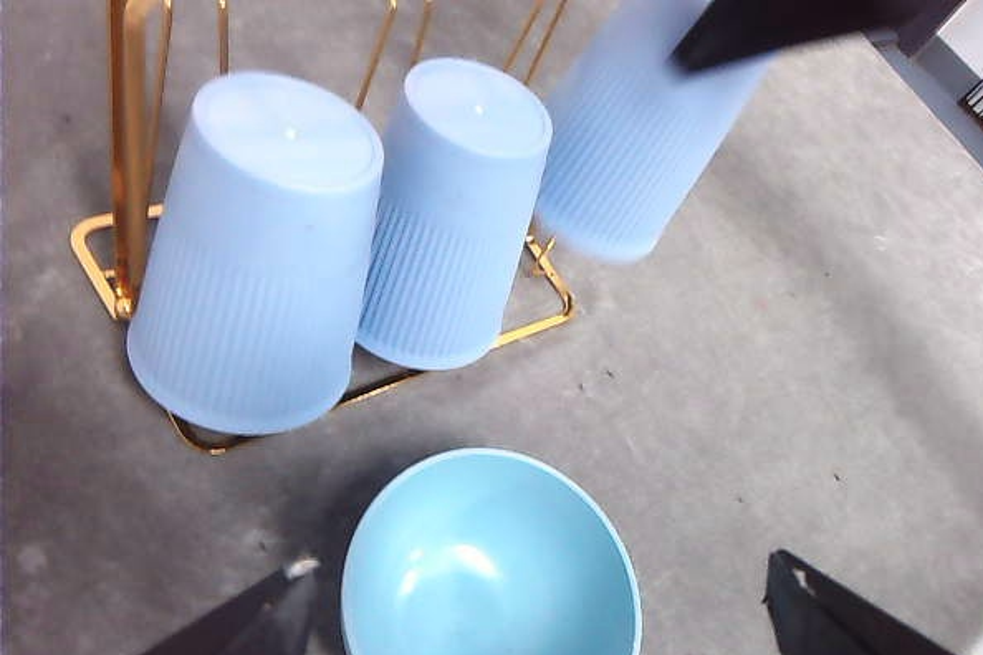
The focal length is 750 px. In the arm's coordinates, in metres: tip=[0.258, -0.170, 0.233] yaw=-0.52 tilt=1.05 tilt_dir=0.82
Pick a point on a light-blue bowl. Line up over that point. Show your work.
Light-blue bowl: at (493, 607)
Going straight down, the gripper lands: below the image
Gap right in the image: about 0.053 m
Gap up in the image: about 0.074 m
Image right, in the arm's axes = (cos(yaw), sin(yaw)) = (cos(-0.52), sin(-0.52)) = (0.868, -0.497)
Image up, in the arm's axes = (-sin(yaw), cos(yaw)) = (0.497, 0.868)
Move = gap right * image right + gap up * image up = 0.053 * (0.868, -0.497) + 0.074 * (0.497, 0.868) = (0.083, 0.038) m
Target = tip + move = (0.258, -0.170) + (0.083, 0.038) = (0.341, -0.132) m
Distance to move = sqrt(0.083^2 + 0.038^2) = 0.091 m
Already lined up (within 0.02 m)? 0.091 >= 0.02, so no
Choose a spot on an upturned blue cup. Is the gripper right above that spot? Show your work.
Upturned blue cup: at (626, 141)
Going straight down, the gripper lands: below the image
Gap right in the image: about 0.055 m
Gap up in the image: about 0.217 m
Image right, in the arm's axes = (cos(yaw), sin(yaw)) = (cos(-0.52), sin(-0.52)) = (0.868, -0.497)
Image up, in the arm's axes = (-sin(yaw), cos(yaw)) = (0.497, 0.868)
Move = gap right * image right + gap up * image up = 0.055 * (0.868, -0.497) + 0.217 * (0.497, 0.868) = (0.156, 0.161) m
Target = tip + move = (0.258, -0.170) + (0.156, 0.161) = (0.414, -0.009) m
Distance to move = sqrt(0.156^2 + 0.161^2) = 0.224 m
Lined up (within 0.02 m)? 0.224 >= 0.02, so no
